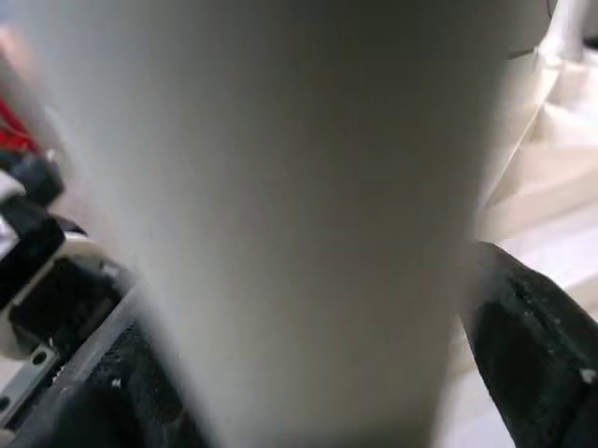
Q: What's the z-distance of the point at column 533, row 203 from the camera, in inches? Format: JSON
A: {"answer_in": 10.0}
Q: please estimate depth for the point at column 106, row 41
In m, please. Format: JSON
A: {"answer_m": 0.037}
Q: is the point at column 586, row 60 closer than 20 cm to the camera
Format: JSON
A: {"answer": false}
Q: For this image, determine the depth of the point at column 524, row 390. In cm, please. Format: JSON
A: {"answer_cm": 6.4}
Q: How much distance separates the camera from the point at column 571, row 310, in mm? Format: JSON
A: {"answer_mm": 61}
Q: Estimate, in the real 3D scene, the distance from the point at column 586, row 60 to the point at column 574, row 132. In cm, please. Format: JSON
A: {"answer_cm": 13.7}
